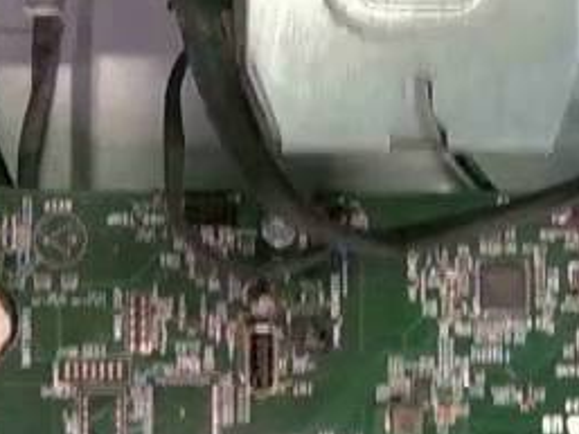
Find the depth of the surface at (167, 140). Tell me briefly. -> Close to 21.1 centimeters.
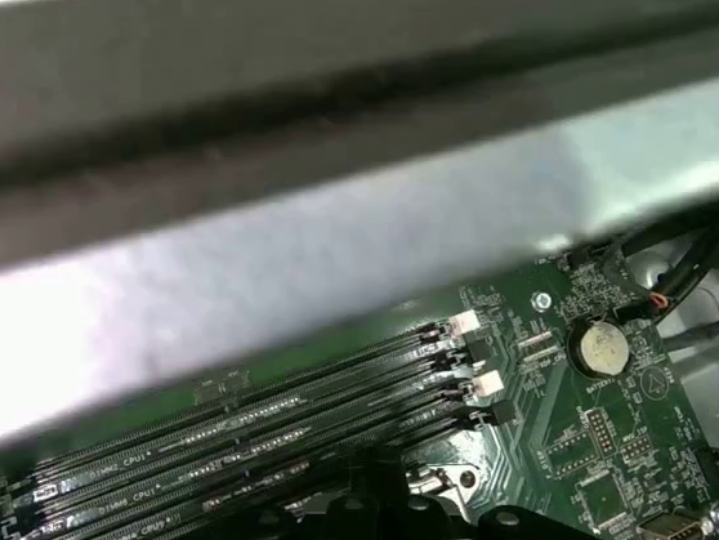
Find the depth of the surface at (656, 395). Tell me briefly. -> Close to 19.8 centimeters.
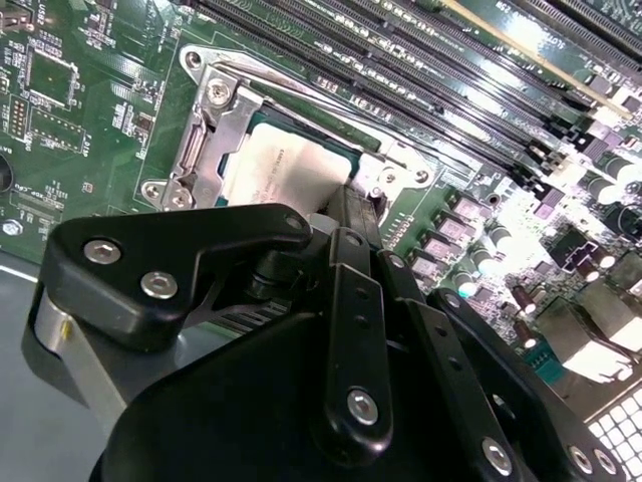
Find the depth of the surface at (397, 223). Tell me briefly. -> Close to 17.0 centimeters.
